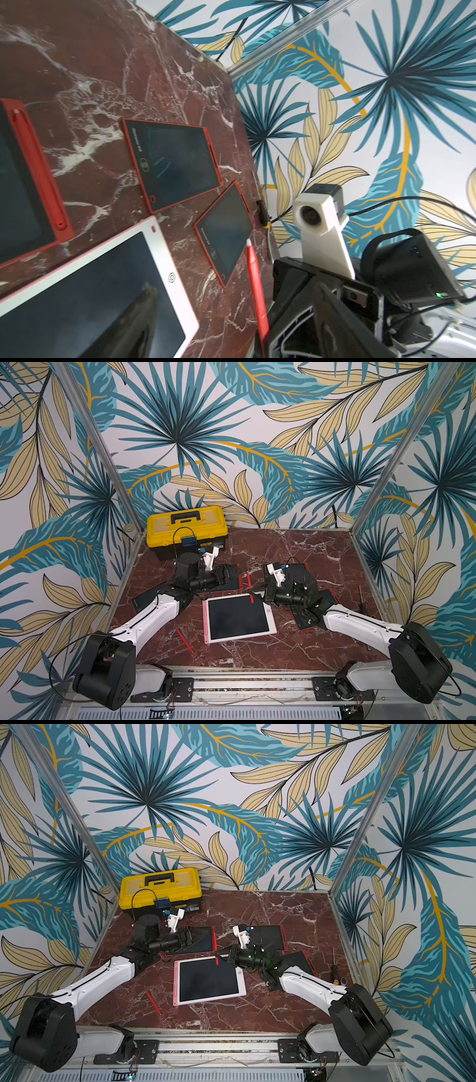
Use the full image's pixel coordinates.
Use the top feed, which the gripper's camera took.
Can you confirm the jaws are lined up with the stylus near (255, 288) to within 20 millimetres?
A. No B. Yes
A. No
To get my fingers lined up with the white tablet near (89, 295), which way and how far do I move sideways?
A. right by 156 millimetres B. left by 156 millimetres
B. left by 156 millimetres
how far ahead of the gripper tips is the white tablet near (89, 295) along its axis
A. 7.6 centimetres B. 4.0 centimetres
A. 7.6 centimetres
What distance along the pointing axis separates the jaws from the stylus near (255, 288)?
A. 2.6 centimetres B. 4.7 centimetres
A. 2.6 centimetres
